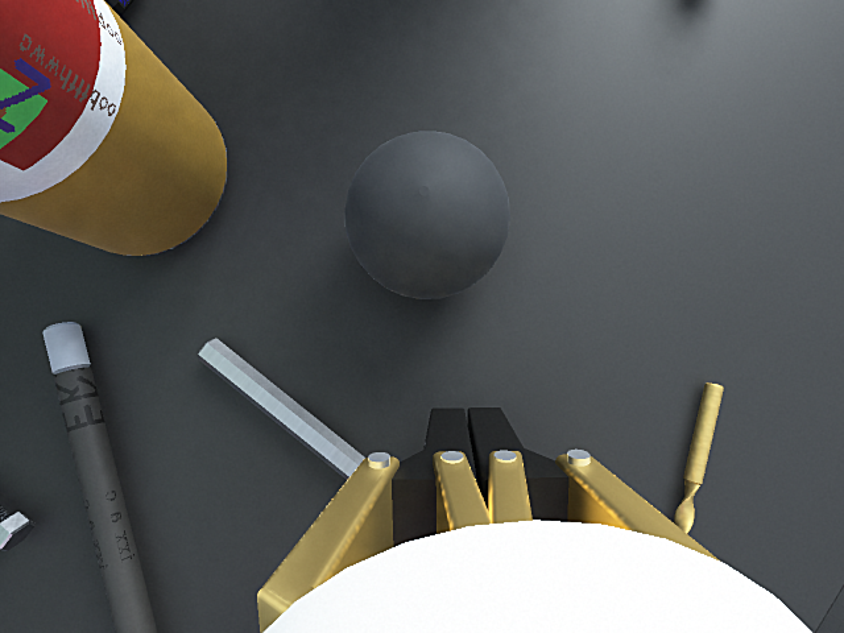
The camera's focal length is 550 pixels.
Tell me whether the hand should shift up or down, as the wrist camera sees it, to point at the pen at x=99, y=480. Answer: The answer is down.
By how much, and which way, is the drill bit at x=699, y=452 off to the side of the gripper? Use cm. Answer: 6.4 cm right, roughly.
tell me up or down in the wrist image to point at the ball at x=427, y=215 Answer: The answer is up.
